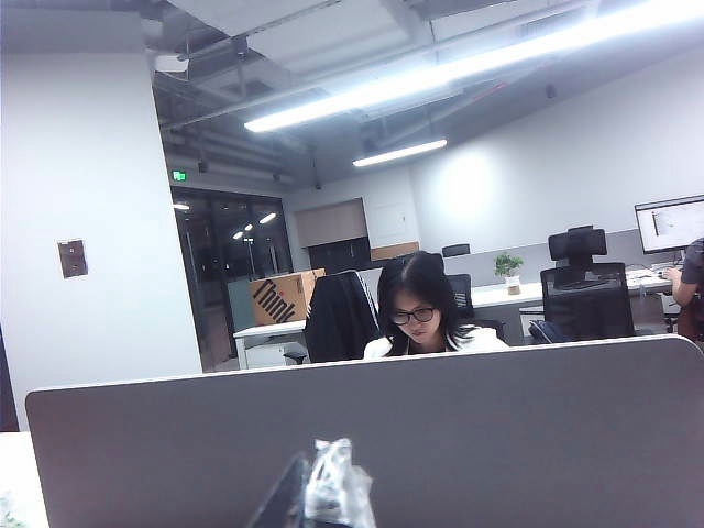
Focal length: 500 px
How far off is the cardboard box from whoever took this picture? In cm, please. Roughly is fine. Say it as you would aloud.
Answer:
four hundred forty-three centimetres
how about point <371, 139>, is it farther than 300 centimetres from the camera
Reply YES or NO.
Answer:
YES
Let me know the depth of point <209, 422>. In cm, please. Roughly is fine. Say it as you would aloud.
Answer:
eighty-six centimetres
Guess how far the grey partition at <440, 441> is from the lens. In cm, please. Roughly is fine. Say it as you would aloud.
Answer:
seventy-two centimetres
